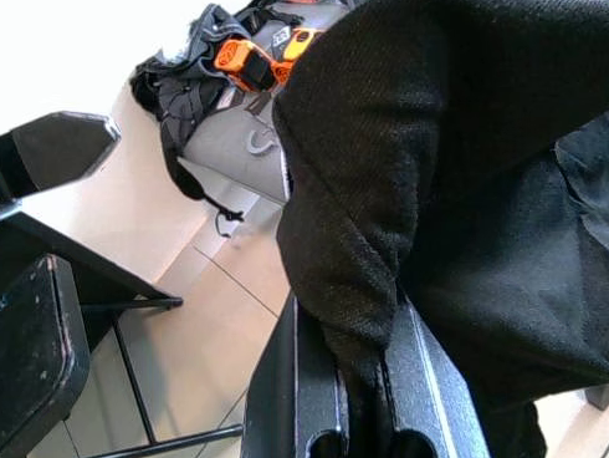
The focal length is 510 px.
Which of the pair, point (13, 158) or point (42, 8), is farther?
point (42, 8)

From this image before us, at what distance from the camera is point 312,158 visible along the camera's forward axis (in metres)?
0.074

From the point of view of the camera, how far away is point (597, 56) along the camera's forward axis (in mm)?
81

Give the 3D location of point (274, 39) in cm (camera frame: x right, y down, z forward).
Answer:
(-5.7, -35.6, 91.7)

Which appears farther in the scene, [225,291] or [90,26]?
[225,291]

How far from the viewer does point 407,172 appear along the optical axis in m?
0.070

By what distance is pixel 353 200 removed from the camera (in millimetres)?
71

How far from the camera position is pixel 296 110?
0.075m

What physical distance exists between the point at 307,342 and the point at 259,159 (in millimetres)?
732

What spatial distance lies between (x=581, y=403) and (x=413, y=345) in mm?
774

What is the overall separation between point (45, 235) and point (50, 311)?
219mm

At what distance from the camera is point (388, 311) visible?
2.75 inches

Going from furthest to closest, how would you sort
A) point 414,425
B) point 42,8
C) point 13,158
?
point 42,8 > point 13,158 > point 414,425

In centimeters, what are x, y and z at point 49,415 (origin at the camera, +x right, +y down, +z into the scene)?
(-39.8, 28.9, 78.3)

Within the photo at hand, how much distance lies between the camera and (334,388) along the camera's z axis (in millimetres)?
68

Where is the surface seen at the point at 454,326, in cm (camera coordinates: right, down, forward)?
(2.9, 1.9, 9.9)

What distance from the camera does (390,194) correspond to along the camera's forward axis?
69mm

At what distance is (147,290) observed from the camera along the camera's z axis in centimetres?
124.7

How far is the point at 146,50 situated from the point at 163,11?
0.086m

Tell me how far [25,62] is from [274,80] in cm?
47.4

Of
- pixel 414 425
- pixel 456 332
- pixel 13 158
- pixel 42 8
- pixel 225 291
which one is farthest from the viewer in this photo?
pixel 225 291

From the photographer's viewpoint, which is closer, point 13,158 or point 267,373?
point 267,373
